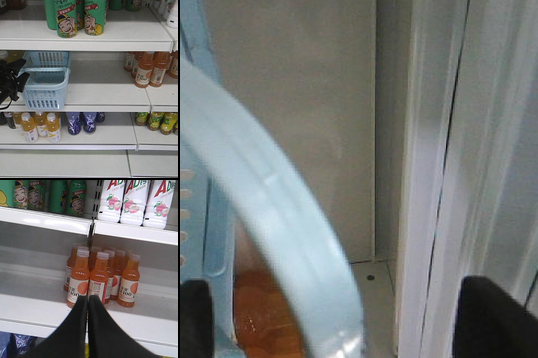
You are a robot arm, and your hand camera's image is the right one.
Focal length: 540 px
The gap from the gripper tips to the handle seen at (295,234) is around 3.7 centimetres.
